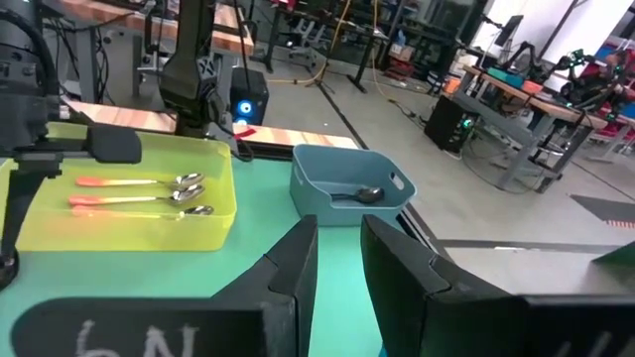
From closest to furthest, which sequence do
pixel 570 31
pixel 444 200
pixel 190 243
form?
pixel 190 243, pixel 444 200, pixel 570 31

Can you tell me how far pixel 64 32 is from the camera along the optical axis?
1.427 metres

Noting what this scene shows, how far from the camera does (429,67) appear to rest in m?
5.353

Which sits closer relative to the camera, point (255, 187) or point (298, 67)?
point (255, 187)

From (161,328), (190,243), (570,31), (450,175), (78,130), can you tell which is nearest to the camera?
(161,328)

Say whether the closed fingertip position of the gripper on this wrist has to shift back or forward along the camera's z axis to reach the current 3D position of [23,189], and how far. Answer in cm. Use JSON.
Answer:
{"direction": "forward", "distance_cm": 13.4}

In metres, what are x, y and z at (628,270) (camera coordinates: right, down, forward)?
(2.197, 0.668, 2.244)

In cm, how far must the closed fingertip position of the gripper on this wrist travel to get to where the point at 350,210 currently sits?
41.2

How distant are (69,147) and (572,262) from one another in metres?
2.917

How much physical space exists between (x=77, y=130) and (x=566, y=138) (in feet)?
13.567

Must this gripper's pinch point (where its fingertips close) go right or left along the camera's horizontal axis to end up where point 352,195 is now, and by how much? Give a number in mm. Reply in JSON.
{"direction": "right", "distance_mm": 61}

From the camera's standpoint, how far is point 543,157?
3.449 meters

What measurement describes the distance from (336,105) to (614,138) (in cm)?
449.3

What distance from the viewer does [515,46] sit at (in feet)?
11.856

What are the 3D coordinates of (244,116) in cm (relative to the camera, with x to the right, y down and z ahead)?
(-45.0, -37.3, 205.6)

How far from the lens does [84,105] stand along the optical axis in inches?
25.26

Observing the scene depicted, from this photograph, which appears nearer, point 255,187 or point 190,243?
point 190,243

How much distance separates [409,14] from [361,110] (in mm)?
2102

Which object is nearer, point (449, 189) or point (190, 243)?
point (190, 243)

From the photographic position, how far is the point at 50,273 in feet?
1.109

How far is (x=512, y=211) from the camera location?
2.669 m

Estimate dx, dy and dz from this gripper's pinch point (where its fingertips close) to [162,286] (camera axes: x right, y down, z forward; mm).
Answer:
(-183, 107, 253)

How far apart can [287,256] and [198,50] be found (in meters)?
0.478

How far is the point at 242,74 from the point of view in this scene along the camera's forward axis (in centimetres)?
217.7

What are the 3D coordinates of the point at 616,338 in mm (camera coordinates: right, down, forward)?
(35, 19, 37)

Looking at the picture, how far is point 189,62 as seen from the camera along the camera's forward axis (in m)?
0.477

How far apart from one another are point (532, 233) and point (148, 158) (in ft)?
9.110
